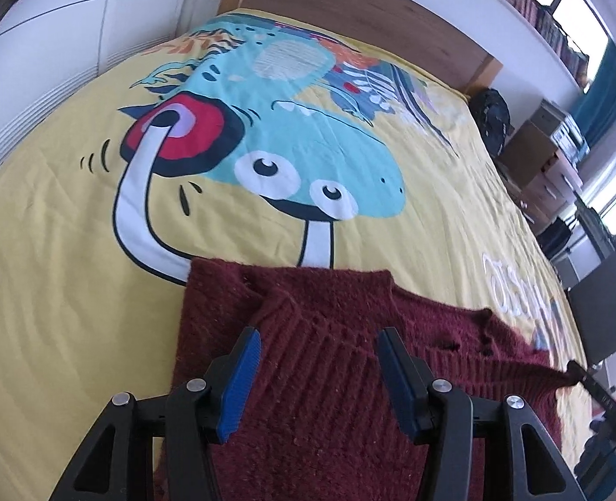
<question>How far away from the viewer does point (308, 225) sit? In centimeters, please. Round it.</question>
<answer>~29 centimeters</answer>
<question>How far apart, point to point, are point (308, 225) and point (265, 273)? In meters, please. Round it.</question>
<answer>~0.09 meters</answer>
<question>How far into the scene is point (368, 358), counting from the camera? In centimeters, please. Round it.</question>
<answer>~18 centimeters</answer>
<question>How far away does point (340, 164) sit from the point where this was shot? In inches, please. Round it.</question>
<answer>~15 inches</answer>
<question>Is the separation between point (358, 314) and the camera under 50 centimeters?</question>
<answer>yep</answer>
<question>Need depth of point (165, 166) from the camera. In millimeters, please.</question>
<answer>~271 millimeters</answer>
